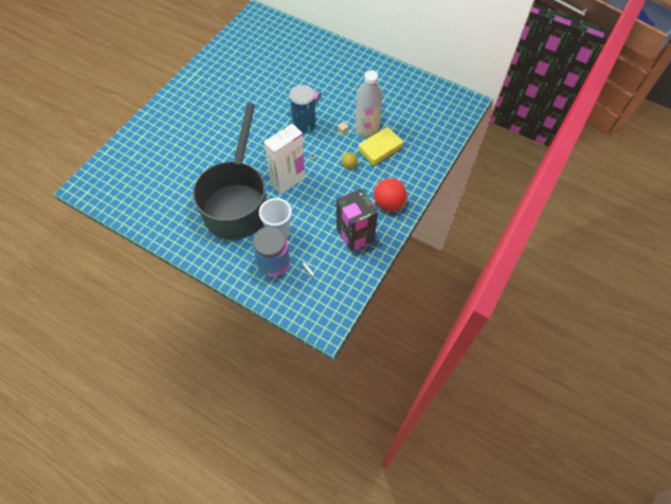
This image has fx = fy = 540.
Query: how far the box located at column 286, row 159 from the pot located at column 232, row 193
Answer in m. Number only.
Result: 0.19
Query: Depth of the pot located at column 232, row 193 from the viewer? Answer in m. Number only.
Result: 1.38
Query: Less than 0.6 m from the camera: is that where the spot at column 269, row 208 is?
Result: Nope
Query: Is the camera more than 0.8 m away from the can located at column 303, row 108?
Result: Yep
